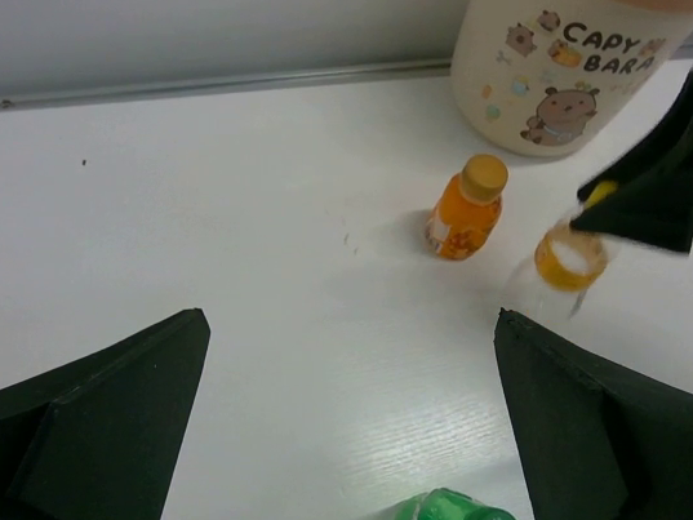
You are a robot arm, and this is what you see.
1. With the orange bottle near x=462, y=220 as reference, answer right or left: where is the beige bin near x=568, y=29 in the image?
right
2. width of the orange bottle near x=462, y=220 less than 30 millimetres?
no
3. To bring the beige bin near x=568, y=29 over to the orange bottle near x=462, y=220, does the robot need to move it down or up in the image?
down
